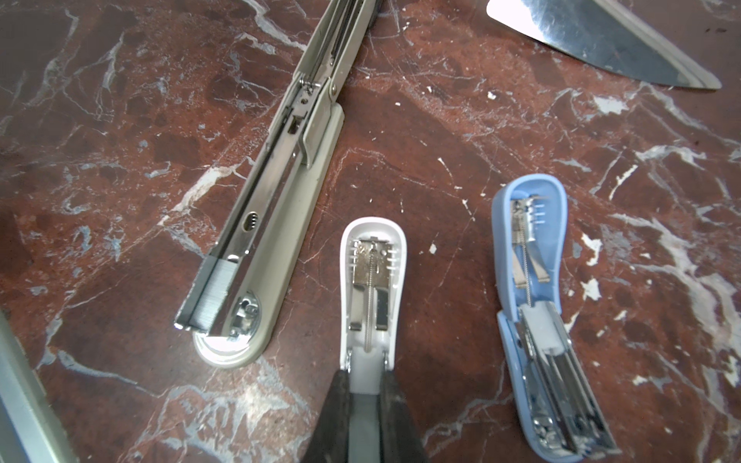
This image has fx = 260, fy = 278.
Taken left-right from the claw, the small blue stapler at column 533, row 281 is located 8.0 centimetres right.
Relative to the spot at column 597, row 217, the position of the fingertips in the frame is lower.
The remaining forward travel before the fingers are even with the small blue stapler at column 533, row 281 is 3.4 centimetres.
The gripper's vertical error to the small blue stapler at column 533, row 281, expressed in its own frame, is 1.6 centimetres up.
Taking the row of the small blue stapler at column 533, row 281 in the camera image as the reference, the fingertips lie below it.
